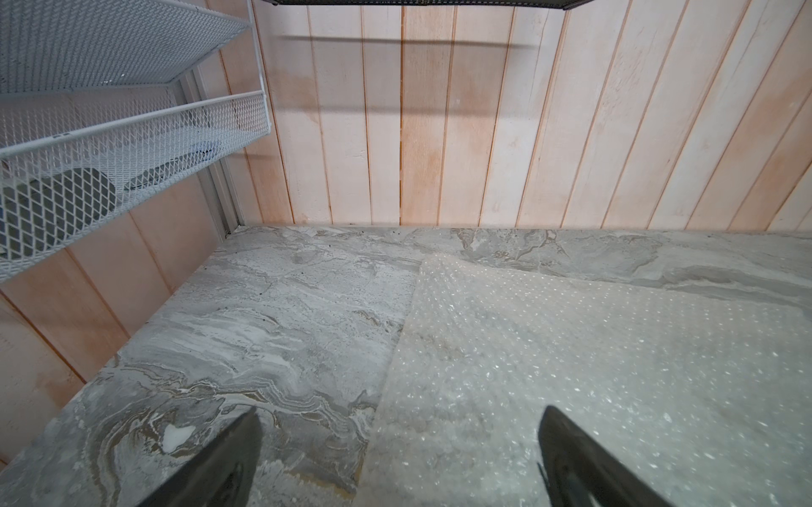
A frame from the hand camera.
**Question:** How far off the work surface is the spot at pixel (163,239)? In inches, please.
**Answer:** 1.1 inches.

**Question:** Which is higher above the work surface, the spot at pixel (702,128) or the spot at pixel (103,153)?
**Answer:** The spot at pixel (103,153).

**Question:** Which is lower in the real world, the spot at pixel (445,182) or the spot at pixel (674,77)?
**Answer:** The spot at pixel (445,182).

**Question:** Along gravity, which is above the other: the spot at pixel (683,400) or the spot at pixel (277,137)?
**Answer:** The spot at pixel (277,137).

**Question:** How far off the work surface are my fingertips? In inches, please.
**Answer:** 4.4 inches.

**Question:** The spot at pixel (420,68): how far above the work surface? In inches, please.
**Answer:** 7.7 inches.

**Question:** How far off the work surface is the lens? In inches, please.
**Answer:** 8.2 inches.

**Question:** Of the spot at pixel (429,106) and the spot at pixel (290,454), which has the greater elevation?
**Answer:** The spot at pixel (429,106).

